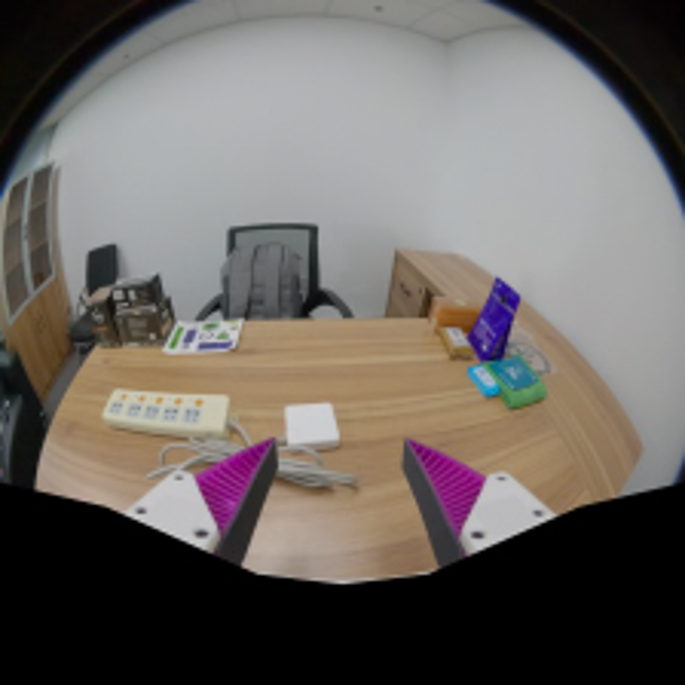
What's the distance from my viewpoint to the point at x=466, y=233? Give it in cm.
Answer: approximately 142.4 cm
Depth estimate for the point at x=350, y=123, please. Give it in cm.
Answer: approximately 121.9 cm
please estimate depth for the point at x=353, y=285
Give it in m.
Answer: approximately 1.846 m
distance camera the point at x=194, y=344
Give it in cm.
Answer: approximately 56.6 cm
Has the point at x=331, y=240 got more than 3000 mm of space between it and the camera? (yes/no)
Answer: no
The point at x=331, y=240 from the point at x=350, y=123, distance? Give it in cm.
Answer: approximately 80.2 cm
